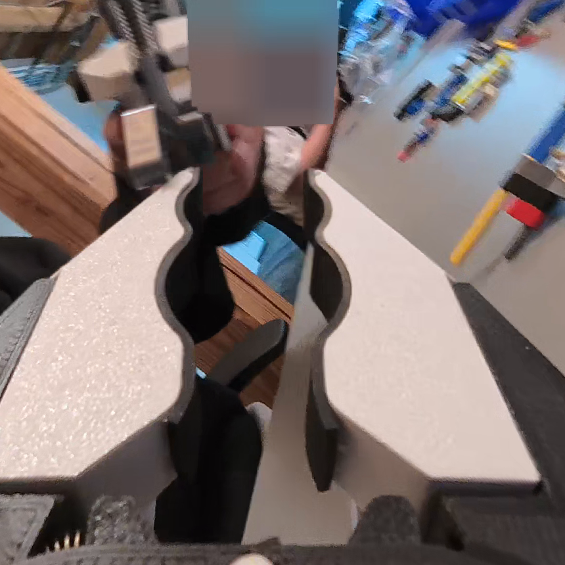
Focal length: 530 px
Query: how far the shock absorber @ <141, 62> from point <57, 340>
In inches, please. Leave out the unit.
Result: 4.8
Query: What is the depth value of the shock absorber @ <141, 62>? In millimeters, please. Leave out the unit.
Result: 168
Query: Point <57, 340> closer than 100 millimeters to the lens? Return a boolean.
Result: True
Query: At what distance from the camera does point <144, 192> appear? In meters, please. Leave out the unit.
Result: 0.303
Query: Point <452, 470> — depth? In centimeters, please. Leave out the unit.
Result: 6.8
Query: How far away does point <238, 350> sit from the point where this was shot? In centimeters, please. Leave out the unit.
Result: 66.6
